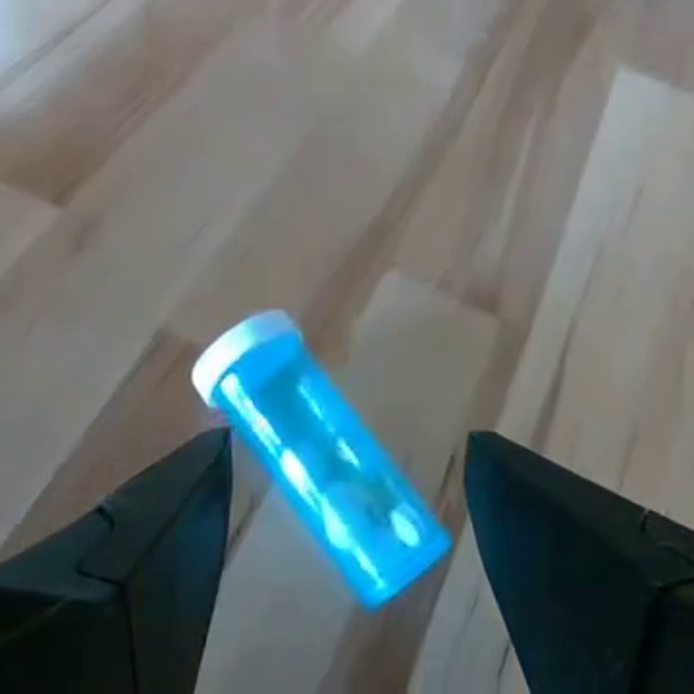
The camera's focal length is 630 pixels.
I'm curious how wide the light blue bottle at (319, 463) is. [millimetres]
Approx. 23 millimetres
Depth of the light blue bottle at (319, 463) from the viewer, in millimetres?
Approx. 132 millimetres
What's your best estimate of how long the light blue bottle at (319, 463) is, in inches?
Approx. 2.5 inches
